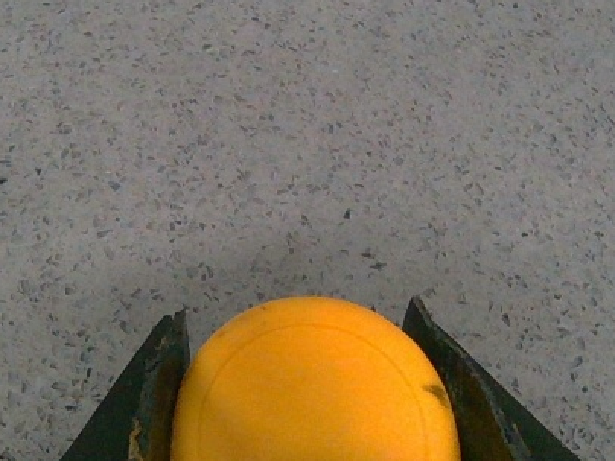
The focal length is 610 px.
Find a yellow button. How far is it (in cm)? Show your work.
Pixel: (315, 446)
Edges: (174, 426), (454, 426)
Size in the image = 454 - 174 = 280 px
Real size ≈ 3.4 cm
Depth = focal length × real size / size in the image = 610 × 3.4 / 280 = 7.4 cm
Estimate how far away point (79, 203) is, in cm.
17.4
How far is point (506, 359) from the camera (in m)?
0.16
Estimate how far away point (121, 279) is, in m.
0.16
